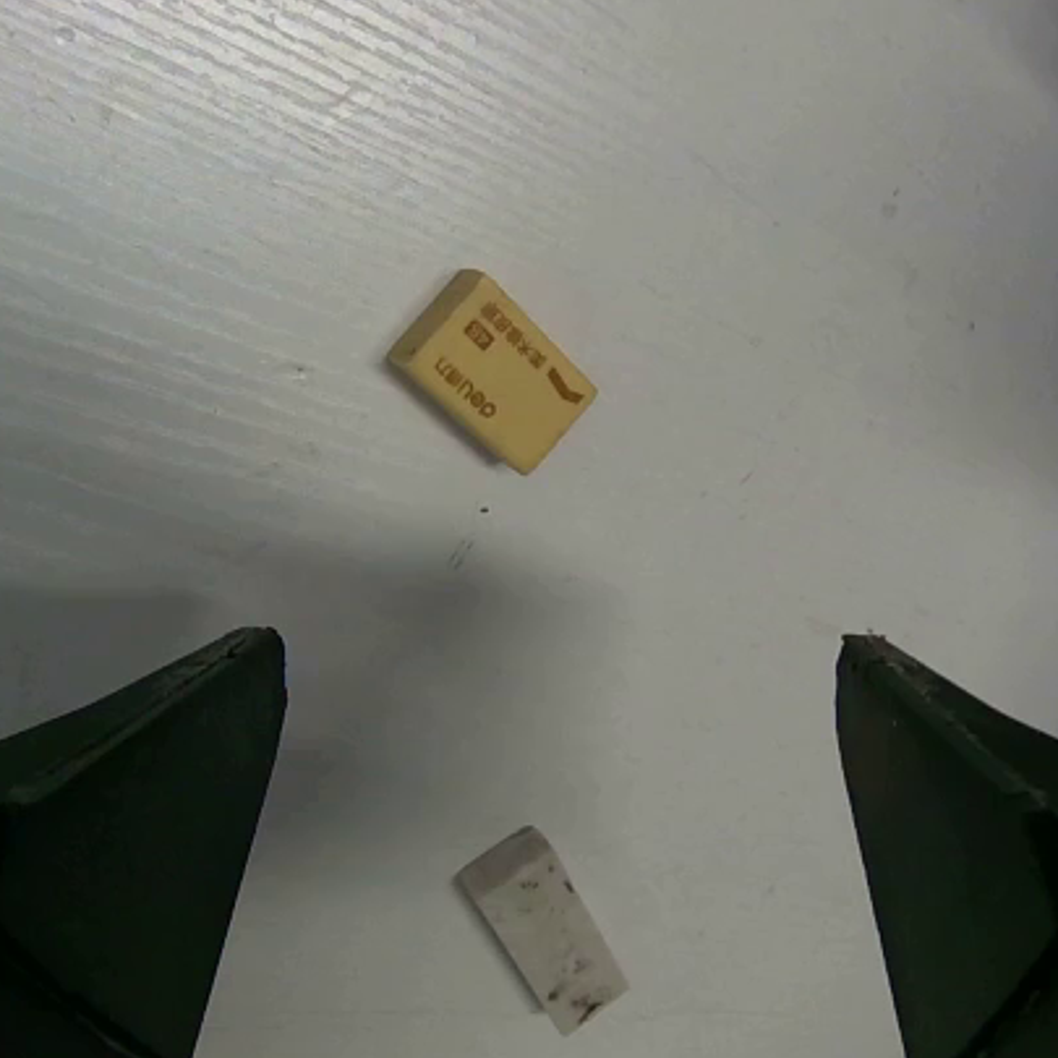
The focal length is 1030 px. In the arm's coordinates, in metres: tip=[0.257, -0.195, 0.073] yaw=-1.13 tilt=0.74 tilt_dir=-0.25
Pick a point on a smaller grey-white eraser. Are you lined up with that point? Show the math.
Smaller grey-white eraser: at (521, 889)
Spot straight below the gripper: (405, 535)
Error right in the image ≈ 0.018 m
Error up in the image ≈ -0.084 m
Image right, in the arm's axes = (cos(yaw), sin(yaw)) = (cos(-1.13), sin(-1.13)) = (0.427, -0.904)
Image up, in the arm's axes = (-sin(yaw), cos(yaw)) = (0.904, 0.427)
Move = error right × image right + error up × image up = 0.018 × (0.427, -0.904) + (-0.084) × (0.904, 0.427) = (-0.068, -0.052) m
New position = tip + move = (0.257, -0.195) + (-0.068, -0.052) = (0.189, -0.247) m
Length of the move = √((-0.068)² + (-0.052)²) = 0.086 m
Lined up (within 0.02 m)? 0.086 ≥ 0.02, so no
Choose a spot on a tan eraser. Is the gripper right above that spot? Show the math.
Tan eraser: at (474, 353)
Spot straight below the gripper: (405, 535)
Error right in the image ≈ 0.009 m
Error up in the image ≈ 0.036 m
Image right, in the arm's axes = (cos(yaw), sin(yaw)) = (cos(-1.13), sin(-1.13)) = (0.427, -0.904)
Image up, in the arm's axes = (-sin(yaw), cos(yaw)) = (0.904, 0.427)
Move = error right × image right + error up × image up = 0.009 × (0.427, -0.904) + 0.036 × (0.904, 0.427) = (0.036, 0.007) m
New position = tip + move = (0.257, -0.195) + (0.036, 0.007) = (0.293, -0.188) m
Length of the move = √(0.036² + 0.007²) = 0.037 m
Lined up (within 0.02 m)? 0.037 ≥ 0.02, so no
